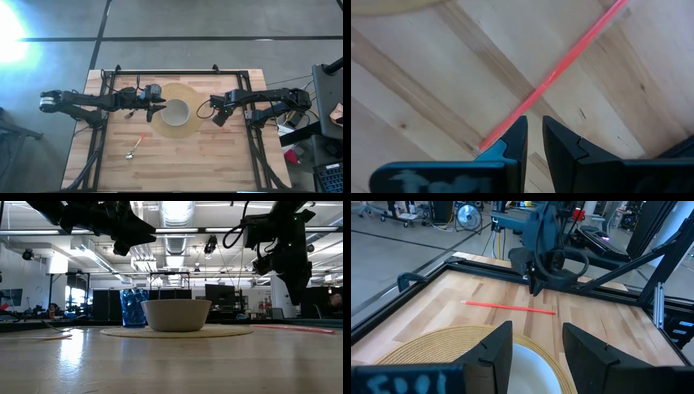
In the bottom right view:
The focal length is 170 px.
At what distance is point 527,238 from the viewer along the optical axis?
12.45 inches

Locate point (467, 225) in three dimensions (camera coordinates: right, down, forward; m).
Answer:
(-1.186, -1.534, 3.591)

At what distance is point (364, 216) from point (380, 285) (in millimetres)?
3014

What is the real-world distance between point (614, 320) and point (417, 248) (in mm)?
3119

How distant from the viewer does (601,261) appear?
32.99 inches

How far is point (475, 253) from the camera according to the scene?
291.4cm

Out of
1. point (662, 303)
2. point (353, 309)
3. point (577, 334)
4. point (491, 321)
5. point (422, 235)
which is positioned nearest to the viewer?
point (577, 334)

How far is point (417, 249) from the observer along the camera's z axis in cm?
270.4

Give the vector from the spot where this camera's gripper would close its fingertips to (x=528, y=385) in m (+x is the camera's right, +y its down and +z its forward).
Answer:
(-0.003, 0.135, 0.198)

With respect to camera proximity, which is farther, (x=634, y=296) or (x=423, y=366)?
(x=634, y=296)

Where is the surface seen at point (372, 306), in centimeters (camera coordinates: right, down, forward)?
(-139.8, 6.6, 157.9)

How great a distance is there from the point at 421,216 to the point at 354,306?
2984 millimetres

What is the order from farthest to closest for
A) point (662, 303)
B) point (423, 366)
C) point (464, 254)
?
point (464, 254) → point (662, 303) → point (423, 366)

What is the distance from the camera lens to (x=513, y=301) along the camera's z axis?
527mm

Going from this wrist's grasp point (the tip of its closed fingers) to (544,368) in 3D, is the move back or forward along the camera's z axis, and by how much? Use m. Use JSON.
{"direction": "forward", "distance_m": 0.174}

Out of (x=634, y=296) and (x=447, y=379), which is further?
(x=634, y=296)

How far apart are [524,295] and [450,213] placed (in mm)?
3972

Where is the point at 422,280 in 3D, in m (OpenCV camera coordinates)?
(-0.298, -0.056, 0.506)

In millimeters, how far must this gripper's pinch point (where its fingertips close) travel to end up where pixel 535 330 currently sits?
336

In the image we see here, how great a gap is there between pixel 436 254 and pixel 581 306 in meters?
2.722

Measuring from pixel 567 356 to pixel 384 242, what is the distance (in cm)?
359.7

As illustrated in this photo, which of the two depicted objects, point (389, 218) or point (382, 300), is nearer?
point (382, 300)

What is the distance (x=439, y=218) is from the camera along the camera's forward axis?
378.4cm

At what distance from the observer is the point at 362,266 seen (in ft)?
6.862

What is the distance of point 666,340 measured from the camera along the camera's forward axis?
48.3cm

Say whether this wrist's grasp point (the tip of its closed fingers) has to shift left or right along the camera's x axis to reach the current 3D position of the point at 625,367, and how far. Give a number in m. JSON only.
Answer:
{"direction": "right", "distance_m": 0.022}

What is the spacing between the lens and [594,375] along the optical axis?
69mm
